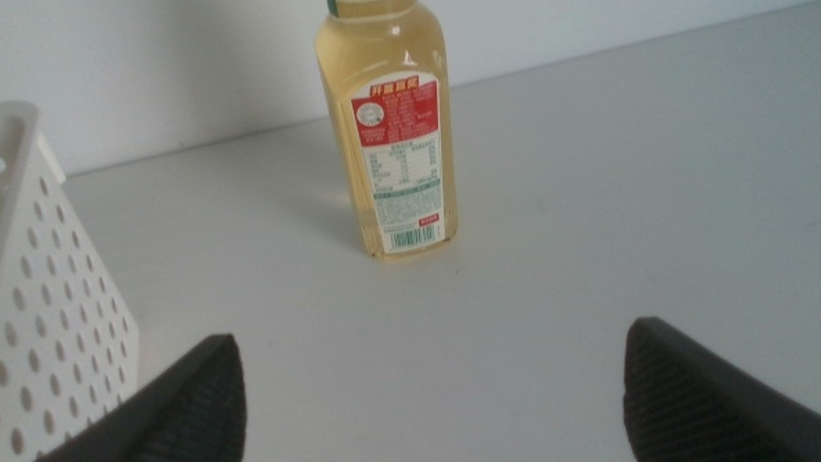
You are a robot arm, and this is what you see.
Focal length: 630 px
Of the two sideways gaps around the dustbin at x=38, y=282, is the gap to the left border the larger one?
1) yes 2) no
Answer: 2
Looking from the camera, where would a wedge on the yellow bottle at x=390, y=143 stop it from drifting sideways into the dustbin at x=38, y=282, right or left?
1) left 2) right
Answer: 1
